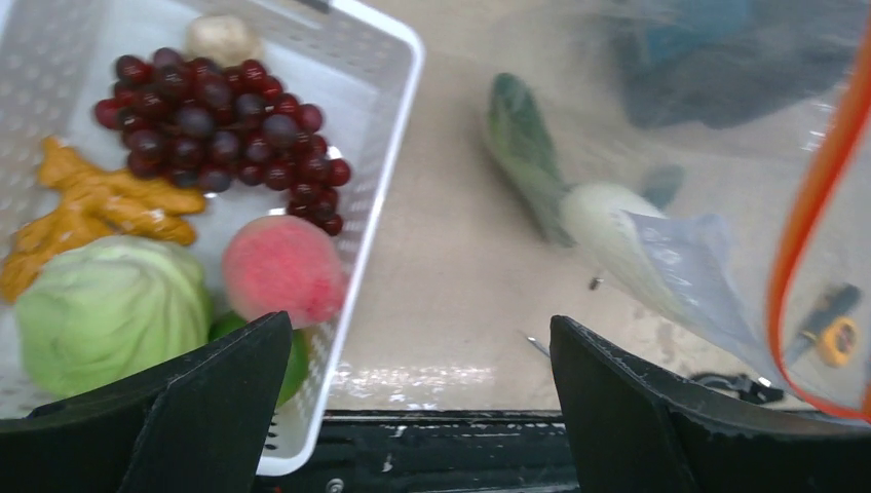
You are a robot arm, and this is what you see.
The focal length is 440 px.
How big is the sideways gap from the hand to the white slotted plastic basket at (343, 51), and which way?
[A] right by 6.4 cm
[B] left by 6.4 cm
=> B
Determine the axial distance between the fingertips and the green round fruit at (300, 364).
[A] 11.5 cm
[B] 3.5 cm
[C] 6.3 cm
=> C
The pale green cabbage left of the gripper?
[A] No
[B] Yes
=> B
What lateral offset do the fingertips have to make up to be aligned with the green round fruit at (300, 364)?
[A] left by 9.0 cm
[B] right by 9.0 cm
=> A
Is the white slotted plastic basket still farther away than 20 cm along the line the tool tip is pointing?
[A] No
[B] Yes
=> B
